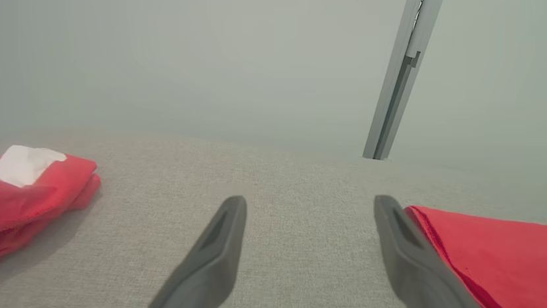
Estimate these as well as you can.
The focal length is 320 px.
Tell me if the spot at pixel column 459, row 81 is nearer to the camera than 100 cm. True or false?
true

